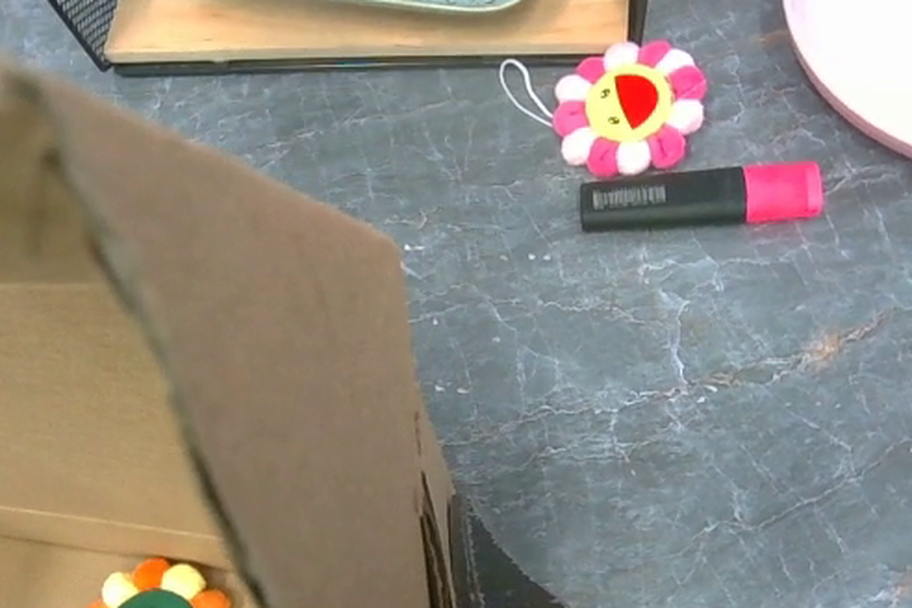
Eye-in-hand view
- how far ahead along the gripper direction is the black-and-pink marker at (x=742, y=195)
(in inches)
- Approx. 8 in.
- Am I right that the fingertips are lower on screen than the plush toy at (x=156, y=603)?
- No.
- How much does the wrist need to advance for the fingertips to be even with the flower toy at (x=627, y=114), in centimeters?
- Something like 24 cm.
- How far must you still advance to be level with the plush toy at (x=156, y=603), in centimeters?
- Something like 5 cm.
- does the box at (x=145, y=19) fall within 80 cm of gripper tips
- yes
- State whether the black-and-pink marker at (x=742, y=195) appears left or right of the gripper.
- right
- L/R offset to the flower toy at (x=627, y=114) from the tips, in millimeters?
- Maybe 86 mm right.
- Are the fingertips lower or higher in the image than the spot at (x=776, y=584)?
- The fingertips are higher in the image.
